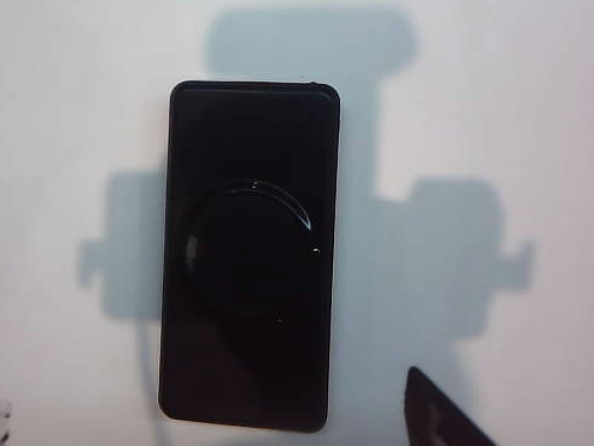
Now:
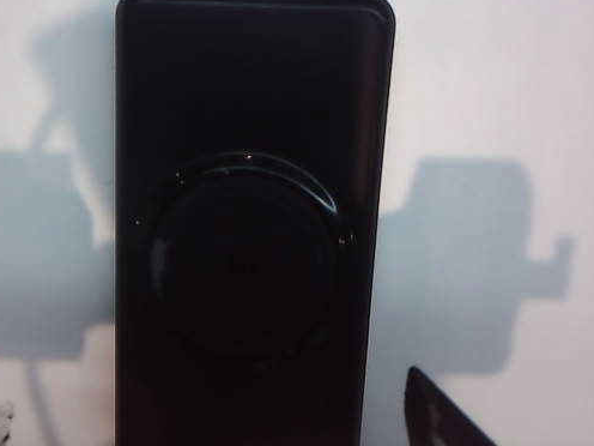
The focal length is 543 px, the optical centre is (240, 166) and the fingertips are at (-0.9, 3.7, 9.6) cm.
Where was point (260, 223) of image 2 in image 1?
[256, 225]
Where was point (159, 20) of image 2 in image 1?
[196, 101]
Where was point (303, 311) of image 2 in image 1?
[285, 285]
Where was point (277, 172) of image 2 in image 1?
[267, 192]
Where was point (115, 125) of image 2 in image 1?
[167, 164]
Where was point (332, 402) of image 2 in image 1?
[306, 354]
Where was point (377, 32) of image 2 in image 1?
[327, 108]
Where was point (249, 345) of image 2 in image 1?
[249, 309]
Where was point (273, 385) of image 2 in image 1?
[265, 340]
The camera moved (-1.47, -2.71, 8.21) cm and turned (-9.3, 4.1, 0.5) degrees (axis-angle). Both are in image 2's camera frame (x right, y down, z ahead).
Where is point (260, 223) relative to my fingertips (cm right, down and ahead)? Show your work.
Same point in image 1: (256, 225)
Lens distortion: small
Without the rotation = (256, 225) rotated by (9.3, -4.1, -0.5) degrees = (217, 137)
Disparity in y = 137 - 223 = -86 px
Pixels from centre = 137 - 166 = -29 px
Depth = (focal length · move down - pixels from centre · move ahead) / disparity = (543 · (-2.71) - (-29) · 8.21) / (-86) = (-1471.53 - (-238.09)) / (-86) = -1233.44 / (-86) = 14.3 cm
Right of the camera = (x - centre x) · depth / focal length = (260 - 240) · 14.3 / 543 = 0.5 cm
Down from the camera = (y - centre y) · depth / focal length = (223 - 166) · 14.3 / 543 = 1.5 cm
From the fingertips = (right, down, depth) - fingertips = (0.5, 1.5, 14.3) - (-0.9, 3.7, 9.6) = (1.4, -2.2, 4.7) cm
Between the fingers? no
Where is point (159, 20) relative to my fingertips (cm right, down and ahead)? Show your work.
Same point in image 1: (196, 101)
Lens distortion: small, but the shift is too small to rely on once the turn is undone
Depth ≈ 14.1 cm
Right of the camera = (x - centre x) · depth / focal length = (159 - 240) · 14.1 / 543 = -2.1 cm
Down from the camera = (y - centre y) · depth / focal length = (20 - 166) · 14.1 / 543 = -3.8 cm
From the fingertips = (right, down, depth) - fingertips = (-2.1, -3.8, 14.1) - (-0.9, 3.7, 9.6) = (-1.2, -7.5, 4.5) cm
Between the fingers? no
